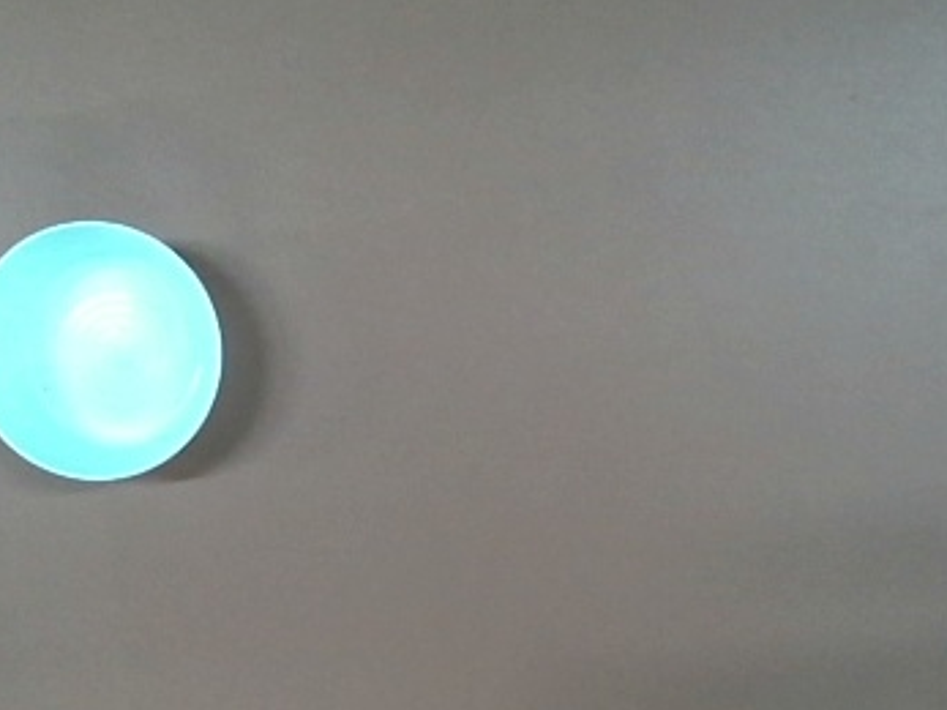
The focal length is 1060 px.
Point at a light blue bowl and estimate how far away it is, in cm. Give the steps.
Location: (91, 353)
Edges: (94, 222), (94, 481)
Size in the image = 481 - 222 = 259 px
True size ≈ 12.2 cm
Distance = focal length * true size / size in the image = 1060 * 12.2 / 259 = 49.9 cm
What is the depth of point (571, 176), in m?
0.513
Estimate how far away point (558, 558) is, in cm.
53.9
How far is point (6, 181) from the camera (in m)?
0.523
